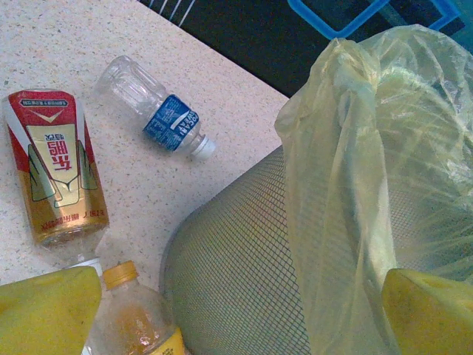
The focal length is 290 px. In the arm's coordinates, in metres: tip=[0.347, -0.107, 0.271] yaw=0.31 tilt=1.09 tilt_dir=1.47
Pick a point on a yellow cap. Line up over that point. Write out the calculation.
Yellow cap: pixel (123, 273)
Where the gripper would land: (84, 308)
Gap right in the image ≈ 0.020 m
Gap up in the image ≈ 0.030 m
Image right, in the arm's axes = (cos(yaw), sin(yaw)) = (cos(0.31), sin(0.31)) = (0.952, 0.305)
Image up, in the arm's axes = (-sin(yaw), cos(yaw)) = (-0.305, 0.952)
Move = gap right * image right + gap up * image up = 0.020 * (0.952, 0.305) + 0.030 * (-0.305, 0.952) = (0.010, 0.035) m
Goal = tip + move = (0.347, -0.107) + (0.010, 0.035) = (0.357, -0.072) m
Distance to move = sqrt(0.010^2 + 0.035^2) = 0.036 m
Lined up before the move (within 0.02 m)? 0.036 >= 0.02, so no
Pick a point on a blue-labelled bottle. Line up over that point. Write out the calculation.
Blue-labelled bottle: pixel (171, 123)
Where the gripper would land: (84, 308)
Gap right in the image ≈ 0.041 m
Gap up in the image ≈ 0.207 m
Image right, in the arm's axes = (cos(yaw), sin(yaw)) = (cos(0.31), sin(0.31)) = (0.952, 0.305)
Image up, in the arm's axes = (-sin(yaw), cos(yaw)) = (-0.305, 0.952)
Move = gap right * image right + gap up * image up = 0.041 * (0.952, 0.305) + 0.207 * (-0.305, 0.952) = (-0.024, 0.210) m
Goal = tip + move = (0.347, -0.107) + (-0.024, 0.210) = (0.323, 0.103) m
Distance to move = sqrt((-0.024)^2 + 0.210^2) = 0.211 m
Lined up before the move (within 0.02 m)? 0.211 >= 0.02, so no
